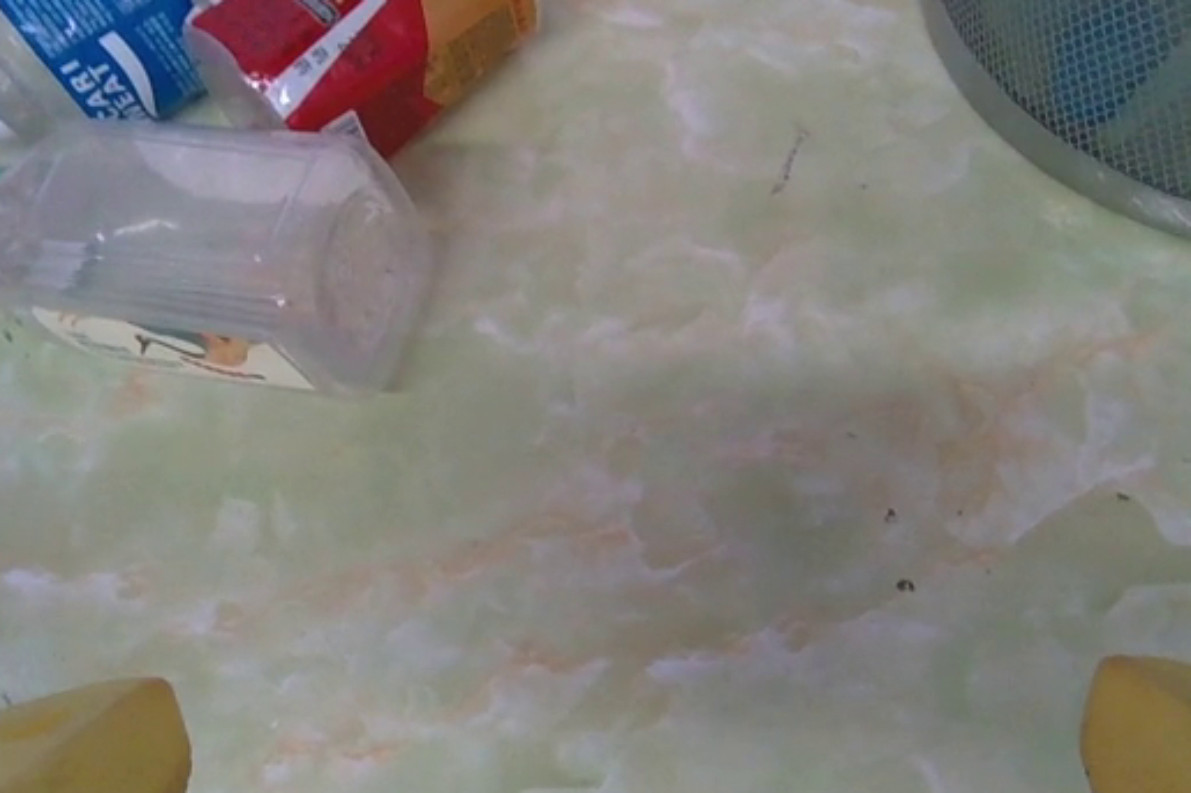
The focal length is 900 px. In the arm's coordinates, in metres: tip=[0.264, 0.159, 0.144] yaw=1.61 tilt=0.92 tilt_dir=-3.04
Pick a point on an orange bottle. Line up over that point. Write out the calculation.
Orange bottle: pixel (378, 15)
Where the gripper would land: (683, 780)
Offset right in the image: about -0.072 m
Offset up in the image: about 0.194 m
Image right, in the arm's axes = (cos(yaw), sin(yaw)) = (cos(1.61), sin(1.61)) = (-0.039, 0.999)
Image up, in the arm's axes = (-sin(yaw), cos(yaw)) = (-0.999, -0.039)
Move = offset right * image right + offset up * image up = -0.072 * (-0.039, 0.999) + 0.194 * (-0.999, -0.039) = (-0.191, -0.079) m
New position = tip + move = (0.264, 0.159) + (-0.191, -0.079) = (0.073, 0.080) m
Length of the move = sqrt((-0.191)^2 + (-0.079)^2) = 0.207 m
Lined up before moving (within 0.02 m)? 0.207 >= 0.02, so no
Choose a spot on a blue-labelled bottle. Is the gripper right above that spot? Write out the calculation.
Blue-labelled bottle: pixel (89, 26)
Where the gripper would land: (683, 780)
Offset right in the image: about -0.160 m
Offset up in the image: about 0.201 m
Image right, in the arm's axes = (cos(yaw), sin(yaw)) = (cos(1.61), sin(1.61)) = (-0.039, 0.999)
Image up, in the arm's axes = (-sin(yaw), cos(yaw)) = (-0.999, -0.039)
Move = offset right * image right + offset up * image up = -0.160 * (-0.039, 0.999) + 0.201 * (-0.999, -0.039) = (-0.195, -0.168) m
New position = tip + move = (0.264, 0.159) + (-0.195, -0.168) = (0.069, -0.009) m
Length of the move = sqrt((-0.195)^2 + (-0.168)^2) = 0.257 m
Lined up (within 0.02 m)? 0.257 >= 0.02, so no
